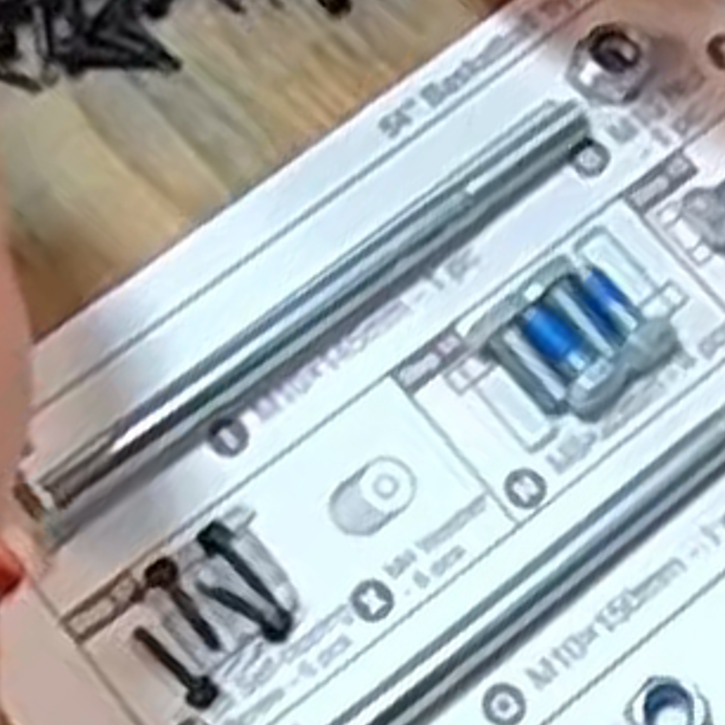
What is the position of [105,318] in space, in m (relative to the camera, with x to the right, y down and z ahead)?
(-0.056, -0.010, 0.394)

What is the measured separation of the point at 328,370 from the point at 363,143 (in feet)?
0.181

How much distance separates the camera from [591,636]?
1.188ft

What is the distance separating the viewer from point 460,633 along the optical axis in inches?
14.33

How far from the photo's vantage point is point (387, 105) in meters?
0.404

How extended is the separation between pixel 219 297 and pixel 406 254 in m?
0.043

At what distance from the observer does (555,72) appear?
0.402 m

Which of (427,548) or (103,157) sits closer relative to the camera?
(427,548)

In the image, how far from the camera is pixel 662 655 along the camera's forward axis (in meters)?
0.360

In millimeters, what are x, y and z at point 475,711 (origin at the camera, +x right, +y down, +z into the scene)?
(23, 72, 358)

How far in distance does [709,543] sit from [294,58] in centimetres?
15.0

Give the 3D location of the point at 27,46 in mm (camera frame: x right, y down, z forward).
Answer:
(-78, -74, 421)

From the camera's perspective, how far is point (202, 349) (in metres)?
0.389

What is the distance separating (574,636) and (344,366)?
0.077m

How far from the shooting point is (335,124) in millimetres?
408

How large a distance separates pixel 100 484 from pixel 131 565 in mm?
19

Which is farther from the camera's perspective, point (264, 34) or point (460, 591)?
point (264, 34)

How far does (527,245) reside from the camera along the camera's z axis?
0.391m

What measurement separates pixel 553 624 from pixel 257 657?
0.203 feet

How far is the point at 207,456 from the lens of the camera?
380 mm
